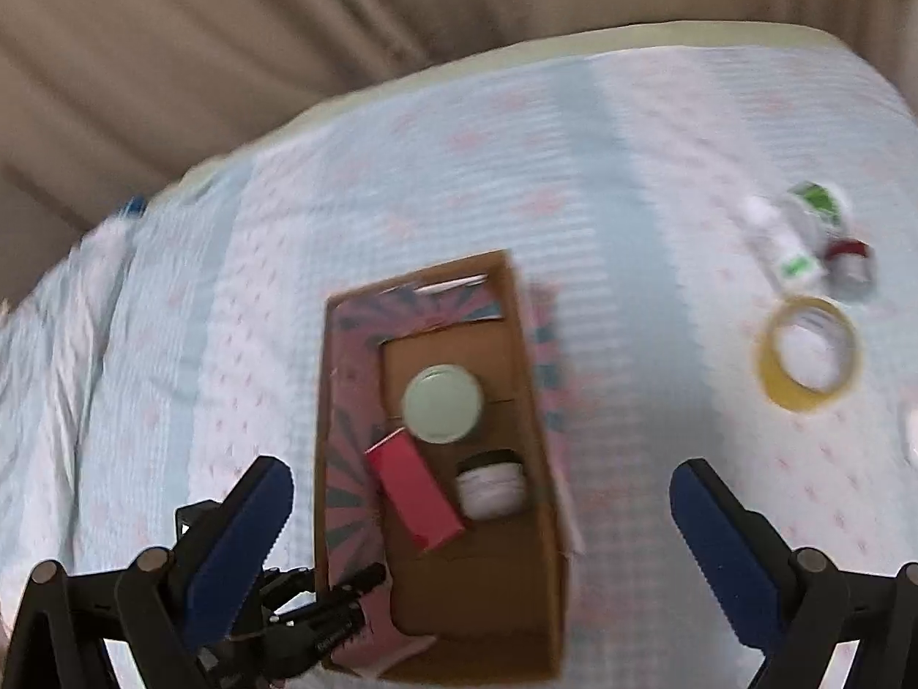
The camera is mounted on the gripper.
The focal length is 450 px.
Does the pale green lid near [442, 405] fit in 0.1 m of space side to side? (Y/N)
Y

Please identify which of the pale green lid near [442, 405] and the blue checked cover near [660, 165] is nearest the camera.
Looks like the pale green lid.

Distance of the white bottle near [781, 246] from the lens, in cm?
Estimated at 33.3 cm.

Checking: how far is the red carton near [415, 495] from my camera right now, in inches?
Its depth is about 13.7 in.

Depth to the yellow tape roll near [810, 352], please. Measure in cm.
That's 32.4 cm.

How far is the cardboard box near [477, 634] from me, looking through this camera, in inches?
Estimated at 12.3 in.

